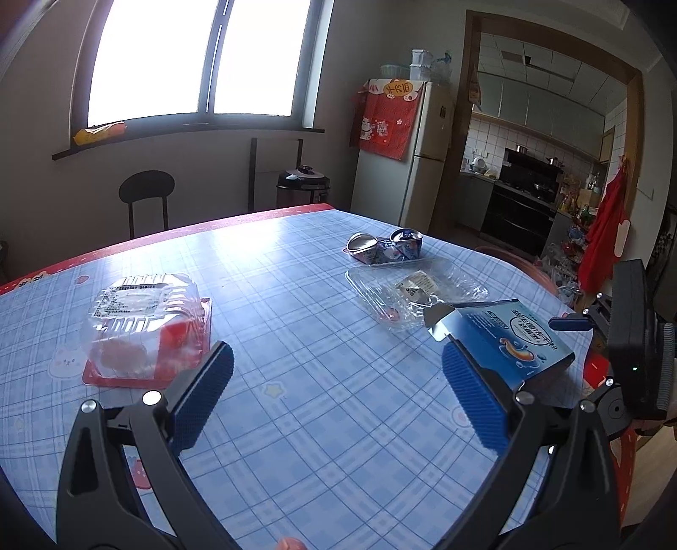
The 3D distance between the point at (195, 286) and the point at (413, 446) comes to 24.7cm.
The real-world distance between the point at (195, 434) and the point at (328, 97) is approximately 184.0cm.
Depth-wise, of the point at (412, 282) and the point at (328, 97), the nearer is the point at (412, 282).
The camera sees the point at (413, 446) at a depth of 15.8cm.
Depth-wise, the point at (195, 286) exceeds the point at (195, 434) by 17.3cm.
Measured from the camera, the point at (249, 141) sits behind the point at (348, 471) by 108.8cm.
